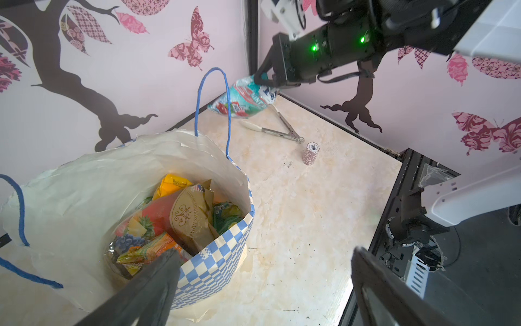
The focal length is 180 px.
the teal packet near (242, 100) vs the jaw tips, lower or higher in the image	higher
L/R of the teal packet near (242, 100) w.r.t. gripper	left
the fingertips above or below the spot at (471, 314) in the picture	above
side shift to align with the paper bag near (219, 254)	0.056 metres to the left
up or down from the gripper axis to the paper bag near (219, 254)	down
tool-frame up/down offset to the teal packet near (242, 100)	0.017 metres up
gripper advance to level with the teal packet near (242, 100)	0.304 metres
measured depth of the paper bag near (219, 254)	0.237 metres
